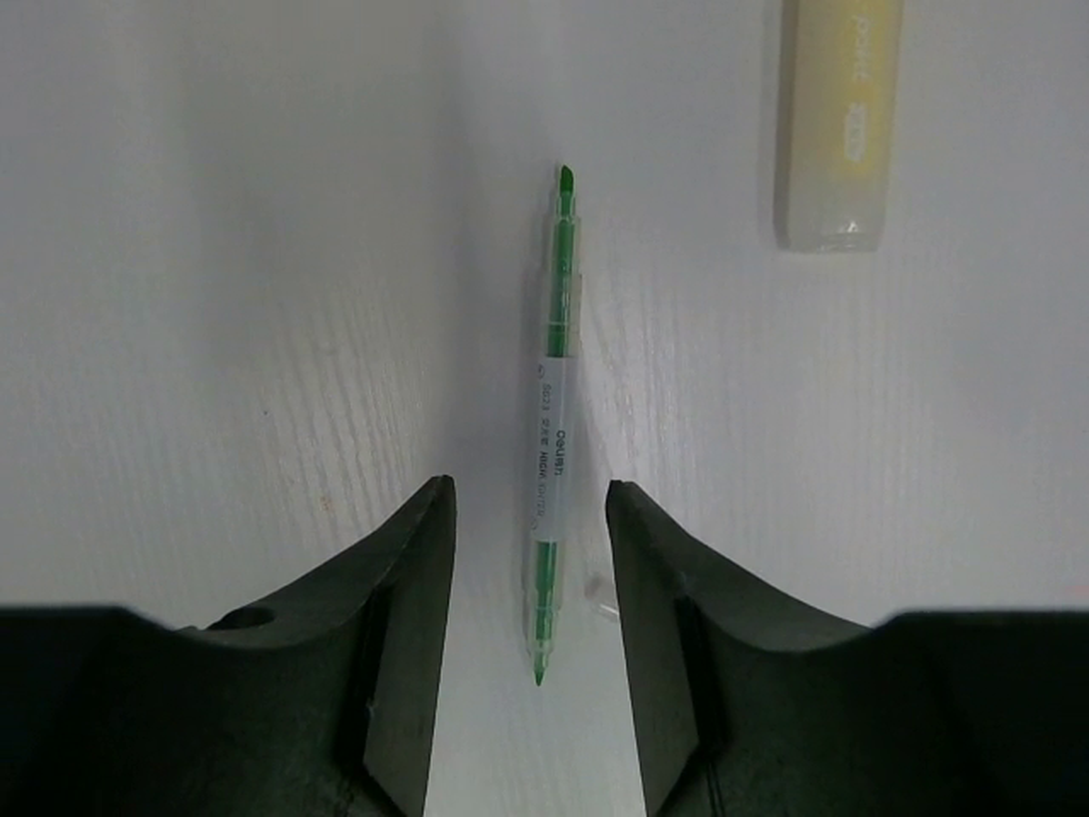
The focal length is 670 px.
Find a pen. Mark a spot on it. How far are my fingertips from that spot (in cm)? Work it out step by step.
Where the fingertips would meet: pixel (538, 501), depth ≈ 14.9 cm
Pen: pixel (553, 446), depth ≈ 17.1 cm
Forward = object depth − fingertip depth = 17.1 − 14.9 = 2.2 cm
Right of the fingertips ≈ 0.4 cm
Down from the fingertips ≈ -1.1 cm
Distance = √(forward² + right² + down²) = √(2.2² + 0.4² + (-1.1)²) = 2.5 cm
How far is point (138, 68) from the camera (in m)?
0.15
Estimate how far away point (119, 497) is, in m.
0.17
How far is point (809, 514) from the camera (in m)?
0.18
